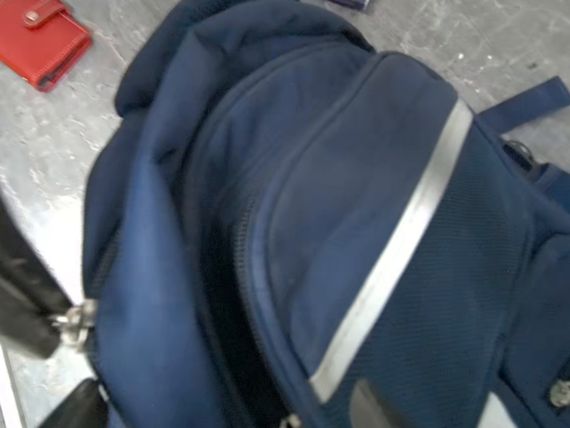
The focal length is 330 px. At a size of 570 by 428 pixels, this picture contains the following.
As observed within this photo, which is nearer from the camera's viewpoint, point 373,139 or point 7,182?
point 373,139

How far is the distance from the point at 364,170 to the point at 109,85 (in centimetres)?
27.7

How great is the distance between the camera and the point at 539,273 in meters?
0.245

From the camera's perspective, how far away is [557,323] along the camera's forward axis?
0.243 m

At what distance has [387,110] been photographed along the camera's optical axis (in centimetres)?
16.4

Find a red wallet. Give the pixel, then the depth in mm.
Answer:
(29,36), 286 mm

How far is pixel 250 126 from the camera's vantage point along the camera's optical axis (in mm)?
131

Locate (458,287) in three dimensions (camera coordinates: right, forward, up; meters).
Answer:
(0.085, 0.186, -0.035)

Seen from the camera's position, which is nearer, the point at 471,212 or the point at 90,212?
the point at 90,212

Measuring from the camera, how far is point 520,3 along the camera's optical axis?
367 millimetres

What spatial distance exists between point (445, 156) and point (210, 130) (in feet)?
0.374

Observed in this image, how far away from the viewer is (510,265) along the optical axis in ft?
0.699

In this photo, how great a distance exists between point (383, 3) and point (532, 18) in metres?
0.143

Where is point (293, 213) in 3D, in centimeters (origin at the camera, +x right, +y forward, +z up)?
(0.2, 12.2, 0.0)

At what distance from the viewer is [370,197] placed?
0.145 metres

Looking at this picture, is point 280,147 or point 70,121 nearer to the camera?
point 280,147

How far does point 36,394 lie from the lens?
0.789 feet

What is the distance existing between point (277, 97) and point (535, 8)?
0.364 metres
